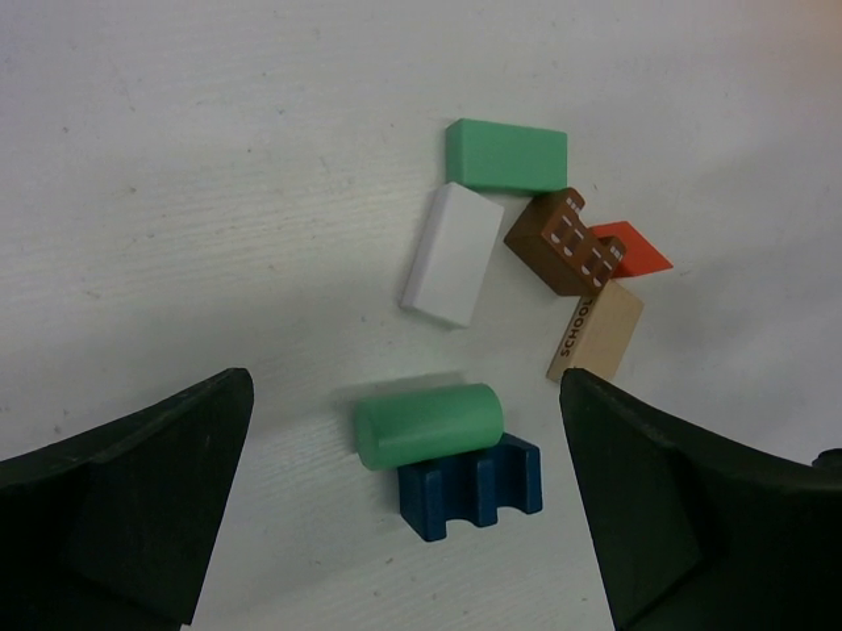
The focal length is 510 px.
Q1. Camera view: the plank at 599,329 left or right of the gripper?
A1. Right

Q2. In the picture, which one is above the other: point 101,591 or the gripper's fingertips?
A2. The gripper's fingertips

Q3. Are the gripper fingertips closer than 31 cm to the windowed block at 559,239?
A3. Yes

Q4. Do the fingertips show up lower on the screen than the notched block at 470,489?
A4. No

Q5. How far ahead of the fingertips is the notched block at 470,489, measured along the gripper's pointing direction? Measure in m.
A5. 0.012 m

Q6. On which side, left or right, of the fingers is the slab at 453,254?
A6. Right

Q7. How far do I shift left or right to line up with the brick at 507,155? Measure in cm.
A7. 4.5 cm right

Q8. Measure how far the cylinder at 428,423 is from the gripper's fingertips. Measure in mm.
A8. 66 mm

